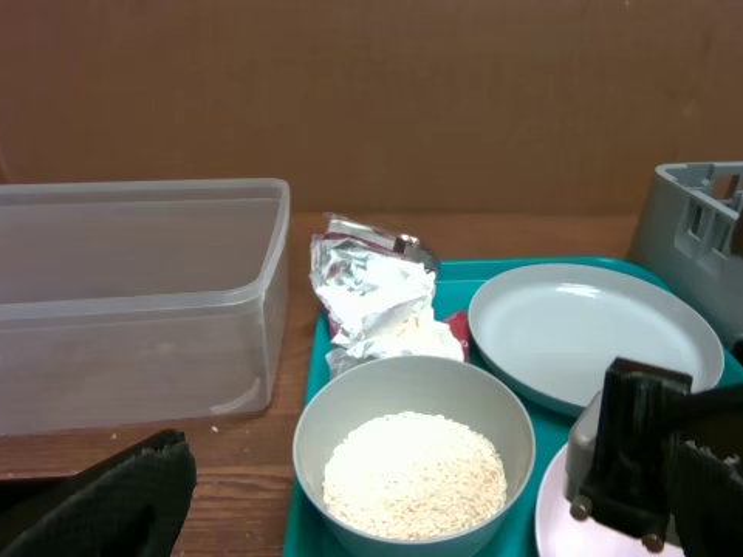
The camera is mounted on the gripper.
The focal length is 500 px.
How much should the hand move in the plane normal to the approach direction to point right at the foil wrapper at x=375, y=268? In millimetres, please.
left by 46 mm, down by 90 mm
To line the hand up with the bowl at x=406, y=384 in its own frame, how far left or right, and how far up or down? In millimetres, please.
left by 17 mm, down by 117 mm
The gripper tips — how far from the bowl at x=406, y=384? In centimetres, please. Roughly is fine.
about 21 cm
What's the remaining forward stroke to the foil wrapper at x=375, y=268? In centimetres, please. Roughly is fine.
about 28 cm
